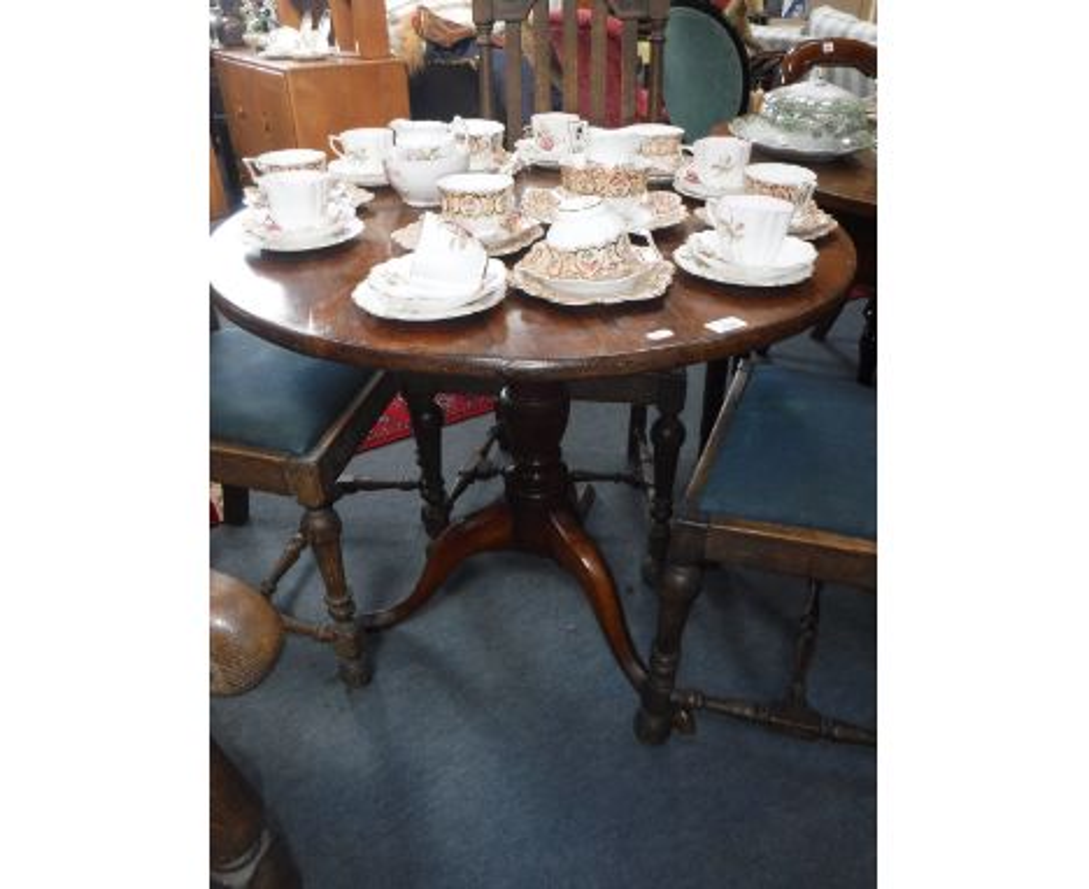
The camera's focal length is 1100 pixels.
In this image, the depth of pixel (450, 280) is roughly 128 cm.
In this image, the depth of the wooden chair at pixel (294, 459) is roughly 157 cm.
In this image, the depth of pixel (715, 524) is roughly 146 cm.
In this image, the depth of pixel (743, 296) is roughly 133 cm.
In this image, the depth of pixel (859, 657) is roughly 191 cm.
